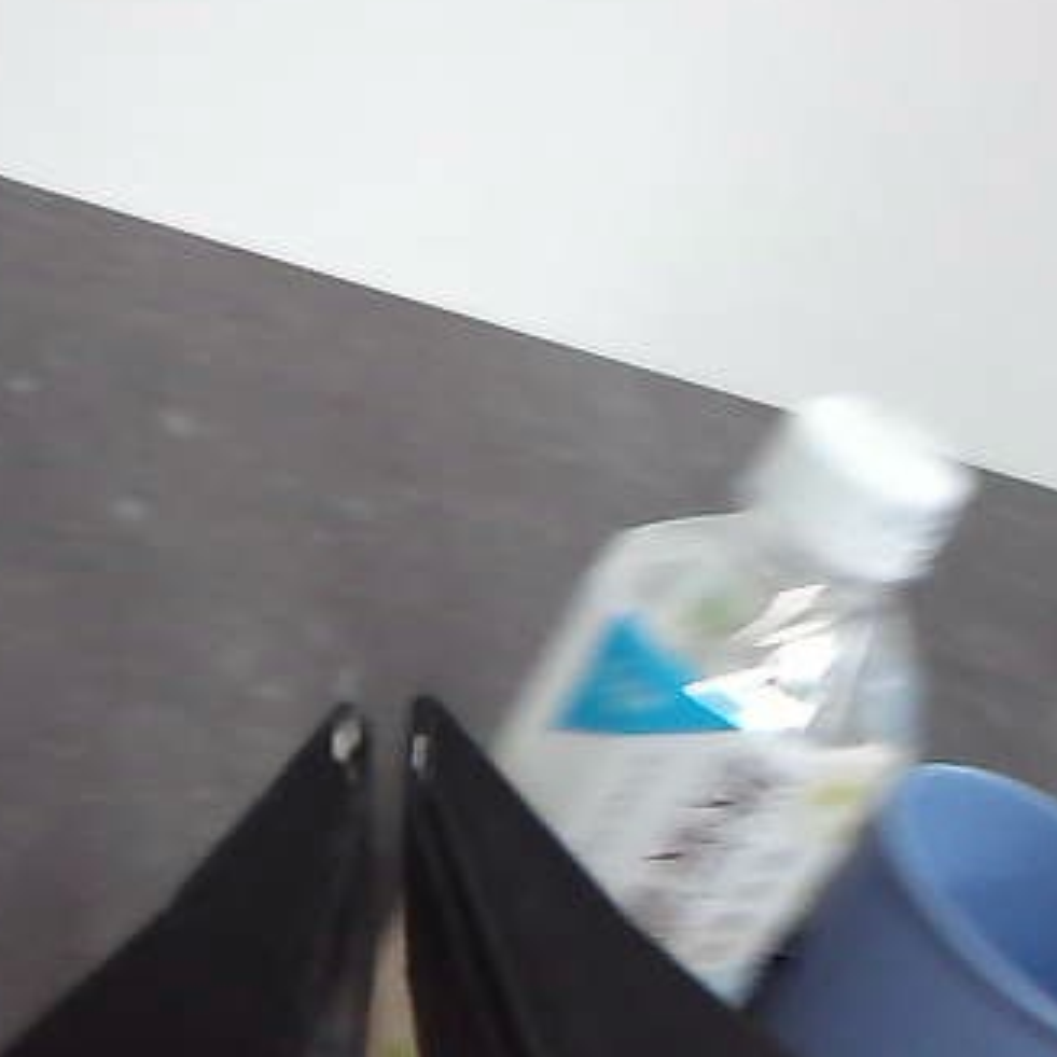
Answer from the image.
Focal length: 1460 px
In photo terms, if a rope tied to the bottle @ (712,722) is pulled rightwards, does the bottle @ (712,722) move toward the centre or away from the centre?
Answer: away from the centre
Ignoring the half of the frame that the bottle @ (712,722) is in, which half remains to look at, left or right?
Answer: left
